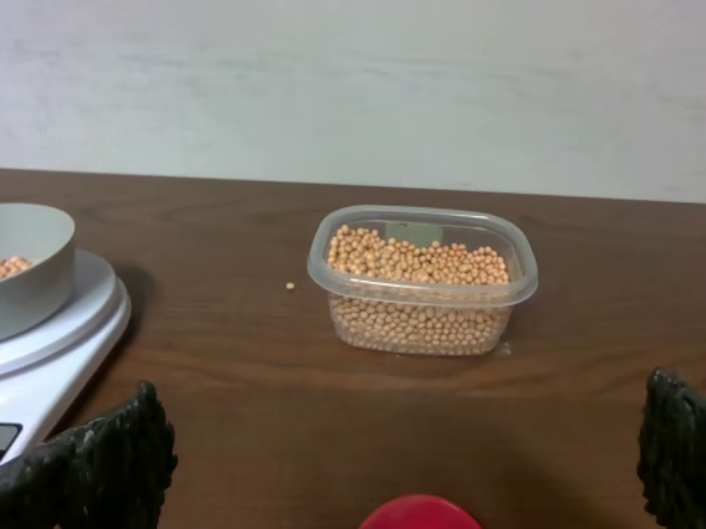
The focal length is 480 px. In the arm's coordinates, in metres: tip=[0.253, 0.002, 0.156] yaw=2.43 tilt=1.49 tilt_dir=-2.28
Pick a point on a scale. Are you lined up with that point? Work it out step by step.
Scale: pixel (6, 384)
Going straight down, the gripper lands: below the picture
Gap right in the picture ≈ -0.224 m
Gap up in the picture ≈ 0.139 m
Picture right, in the arm's axes = (cos(yaw), sin(yaw)) = (cos(2.43), sin(2.43)) = (-0.757, 0.653)
Picture up, in the arm's axes = (-sin(yaw), cos(yaw)) = (-0.653, -0.757)
Move = gap right × picture right + gap up × picture up = -0.224 × (-0.757, 0.653) + 0.139 × (-0.653, -0.757) = (0.079, -0.251) m
Target = tip + move = (0.253, 0.002) + (0.079, -0.251) = (0.332, -0.249) m
Distance to move = √(0.079² + (-0.251)²) = 0.263 m
Lined up (within 0.02 m)? 0.263 ≥ 0.02, so no
